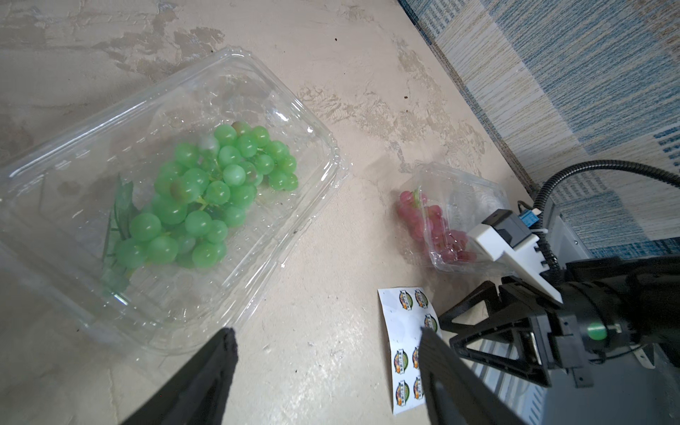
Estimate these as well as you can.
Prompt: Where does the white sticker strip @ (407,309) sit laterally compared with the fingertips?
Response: right by 9.5 centimeters

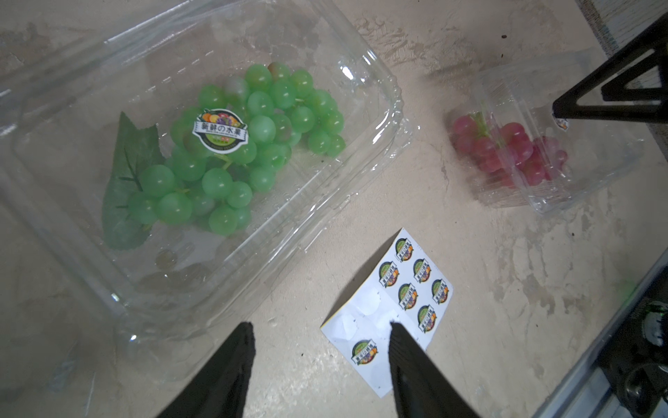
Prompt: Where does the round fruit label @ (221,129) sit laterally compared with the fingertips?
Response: left by 5.0 centimeters

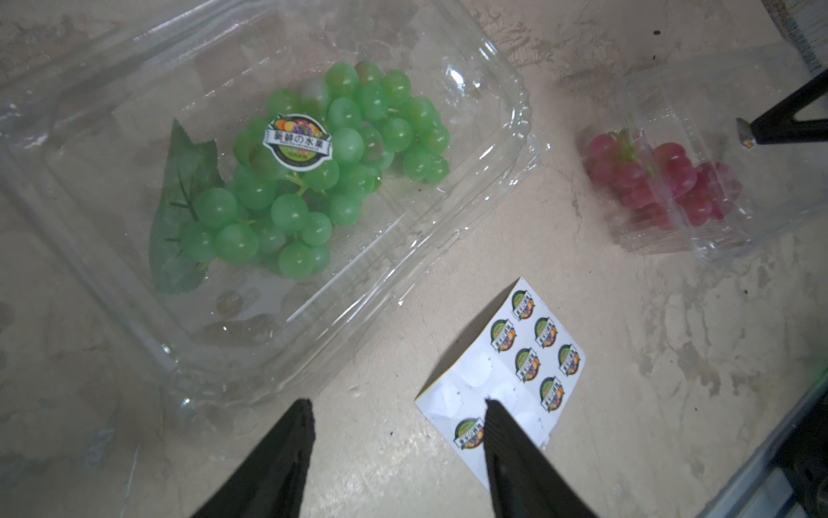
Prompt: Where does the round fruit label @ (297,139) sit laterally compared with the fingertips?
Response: left by 3.9 centimeters

